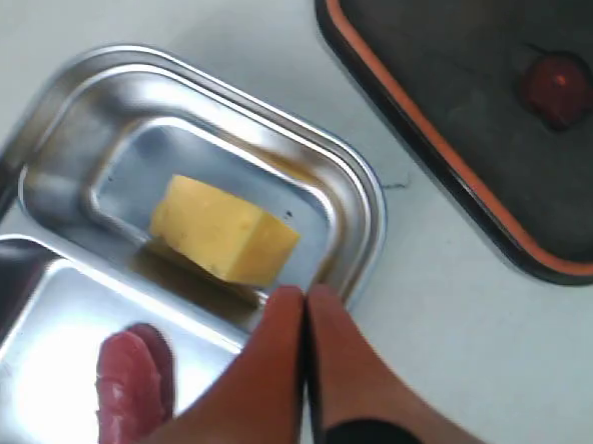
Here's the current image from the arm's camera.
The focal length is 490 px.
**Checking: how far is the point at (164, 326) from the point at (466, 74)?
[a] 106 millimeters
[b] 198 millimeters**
b

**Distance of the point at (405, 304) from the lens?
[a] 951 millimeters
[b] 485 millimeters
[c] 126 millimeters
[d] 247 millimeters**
d

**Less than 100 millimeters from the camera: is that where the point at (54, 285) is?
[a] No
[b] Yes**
a

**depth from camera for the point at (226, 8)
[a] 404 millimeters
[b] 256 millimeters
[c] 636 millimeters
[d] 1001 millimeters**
b

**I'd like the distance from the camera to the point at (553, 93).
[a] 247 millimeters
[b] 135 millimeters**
a

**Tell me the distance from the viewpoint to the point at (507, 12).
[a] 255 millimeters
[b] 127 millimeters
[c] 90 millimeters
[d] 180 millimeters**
a

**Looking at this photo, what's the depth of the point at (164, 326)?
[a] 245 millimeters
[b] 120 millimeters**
a

